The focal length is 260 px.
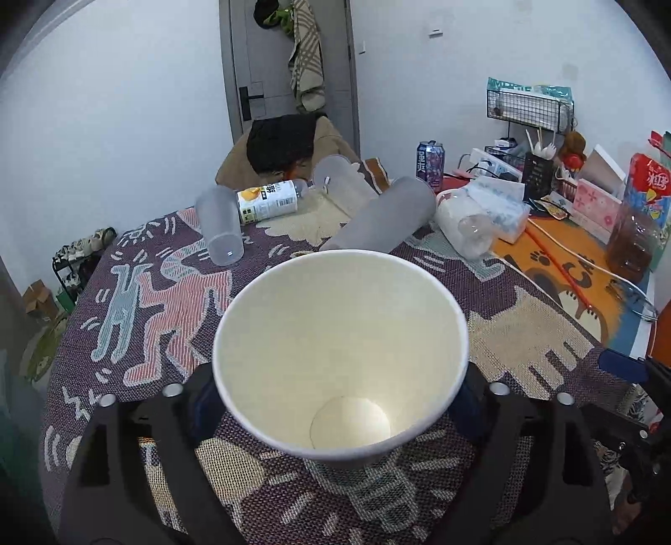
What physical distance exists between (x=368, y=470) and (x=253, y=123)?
3.753 ft

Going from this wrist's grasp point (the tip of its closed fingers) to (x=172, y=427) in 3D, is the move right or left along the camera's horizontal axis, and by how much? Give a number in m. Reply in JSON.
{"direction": "left", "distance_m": 0.047}

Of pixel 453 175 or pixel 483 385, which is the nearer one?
pixel 483 385

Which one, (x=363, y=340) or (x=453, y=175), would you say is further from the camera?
(x=453, y=175)

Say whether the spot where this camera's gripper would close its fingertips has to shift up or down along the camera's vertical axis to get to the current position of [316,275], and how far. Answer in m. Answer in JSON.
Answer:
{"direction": "up", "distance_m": 0.032}

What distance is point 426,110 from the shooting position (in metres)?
1.03

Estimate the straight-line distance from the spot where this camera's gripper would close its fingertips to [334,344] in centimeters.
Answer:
0.5

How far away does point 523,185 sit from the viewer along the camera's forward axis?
31.8cm

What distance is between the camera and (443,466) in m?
0.13

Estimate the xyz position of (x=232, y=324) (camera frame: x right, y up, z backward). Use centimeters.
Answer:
(-3.8, -2.0, -9.0)

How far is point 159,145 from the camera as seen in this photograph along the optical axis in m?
1.22

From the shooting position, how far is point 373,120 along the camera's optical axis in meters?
1.49

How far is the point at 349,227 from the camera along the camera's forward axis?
0.30 meters

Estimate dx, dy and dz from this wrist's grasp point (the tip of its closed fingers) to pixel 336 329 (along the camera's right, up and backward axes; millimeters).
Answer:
(1, 5, 3)

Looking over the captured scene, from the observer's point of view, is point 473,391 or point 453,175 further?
point 453,175

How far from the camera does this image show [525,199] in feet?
1.72

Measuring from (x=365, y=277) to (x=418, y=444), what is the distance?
0.14m

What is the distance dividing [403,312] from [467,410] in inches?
2.12

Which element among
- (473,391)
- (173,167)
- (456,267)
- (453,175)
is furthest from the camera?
(173,167)

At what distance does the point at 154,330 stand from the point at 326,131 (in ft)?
2.77

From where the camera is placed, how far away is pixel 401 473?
0.14 m

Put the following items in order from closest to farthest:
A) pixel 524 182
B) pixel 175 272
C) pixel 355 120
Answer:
pixel 175 272
pixel 524 182
pixel 355 120

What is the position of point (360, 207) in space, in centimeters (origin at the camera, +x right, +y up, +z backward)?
(4.1, 9.9, -40.6)

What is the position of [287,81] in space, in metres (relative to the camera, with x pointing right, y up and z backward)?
(-0.307, 1.218, -1.332)

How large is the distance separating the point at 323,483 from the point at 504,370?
7.16 inches

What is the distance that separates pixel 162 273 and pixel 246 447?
31.7 cm

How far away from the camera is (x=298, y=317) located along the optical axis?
0.12m
